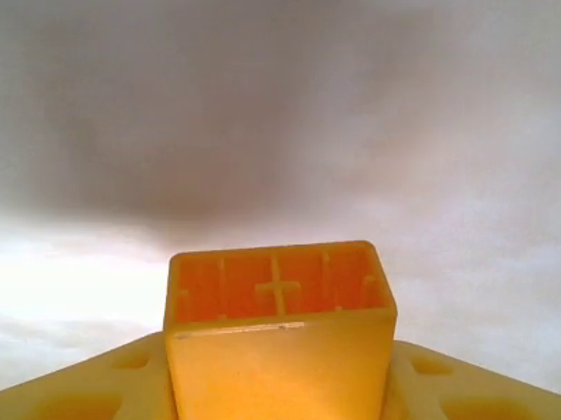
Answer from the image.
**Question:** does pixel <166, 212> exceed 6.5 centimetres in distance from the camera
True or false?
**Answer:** true

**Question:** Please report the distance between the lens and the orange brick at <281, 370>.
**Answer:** Estimated at 7.9 centimetres.

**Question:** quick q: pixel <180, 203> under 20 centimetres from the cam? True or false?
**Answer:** true

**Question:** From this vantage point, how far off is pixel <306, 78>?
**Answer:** 10.2 centimetres.

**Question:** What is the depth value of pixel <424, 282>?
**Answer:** Looks like 14.5 centimetres.

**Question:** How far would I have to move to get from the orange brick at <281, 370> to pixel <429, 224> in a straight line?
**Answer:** The distance is about 6.8 centimetres.

